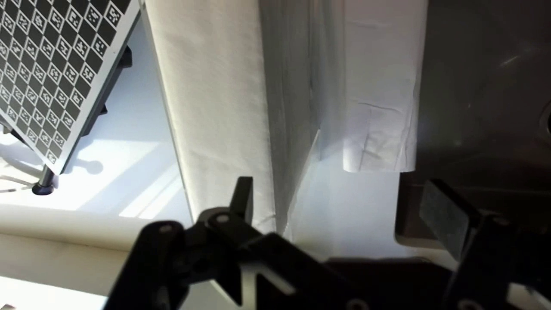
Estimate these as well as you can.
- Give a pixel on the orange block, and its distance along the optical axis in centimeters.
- I can't spot any orange block.
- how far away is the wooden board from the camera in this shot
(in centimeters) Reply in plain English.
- I can't see the wooden board here.
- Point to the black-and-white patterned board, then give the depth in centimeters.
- (51,69), 37.0 cm
